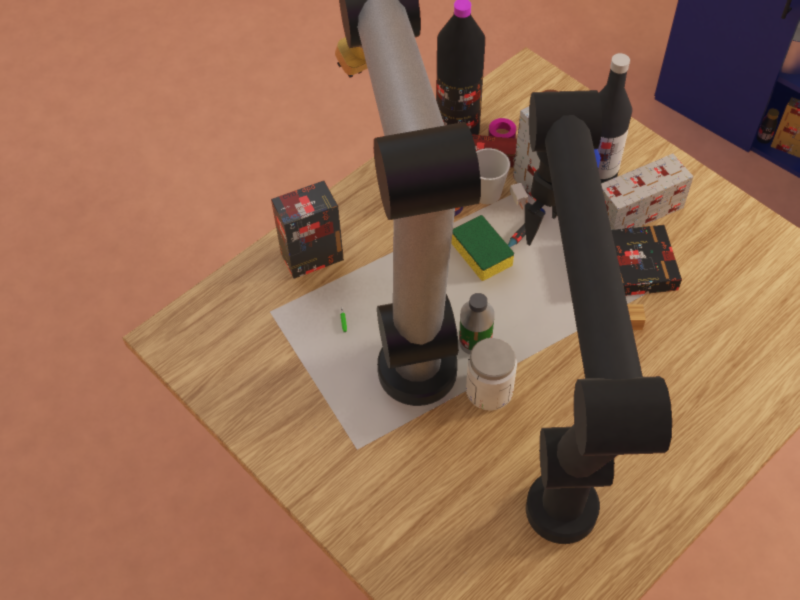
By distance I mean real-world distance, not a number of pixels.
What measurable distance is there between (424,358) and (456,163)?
492 millimetres

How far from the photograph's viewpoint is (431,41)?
11.271ft

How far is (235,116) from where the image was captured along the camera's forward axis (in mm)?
3263

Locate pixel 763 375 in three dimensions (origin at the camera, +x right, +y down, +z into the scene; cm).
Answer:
(61.0, 12.7, 178.3)

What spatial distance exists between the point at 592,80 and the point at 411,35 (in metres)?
1.92

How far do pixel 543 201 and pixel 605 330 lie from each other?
469mm

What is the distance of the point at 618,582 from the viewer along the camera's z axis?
1588 mm

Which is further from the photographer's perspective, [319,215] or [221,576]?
[221,576]

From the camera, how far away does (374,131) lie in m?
3.22

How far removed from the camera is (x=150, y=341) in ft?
6.04

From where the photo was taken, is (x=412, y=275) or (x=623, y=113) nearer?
(x=412, y=275)

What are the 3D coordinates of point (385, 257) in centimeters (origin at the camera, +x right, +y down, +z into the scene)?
(-2.6, -7.7, 193.4)

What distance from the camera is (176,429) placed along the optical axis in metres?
2.66

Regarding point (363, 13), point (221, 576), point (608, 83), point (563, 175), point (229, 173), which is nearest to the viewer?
point (563, 175)

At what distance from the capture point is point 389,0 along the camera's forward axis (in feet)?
5.21

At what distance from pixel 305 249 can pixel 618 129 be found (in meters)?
0.59

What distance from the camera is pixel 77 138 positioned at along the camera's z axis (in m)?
3.22
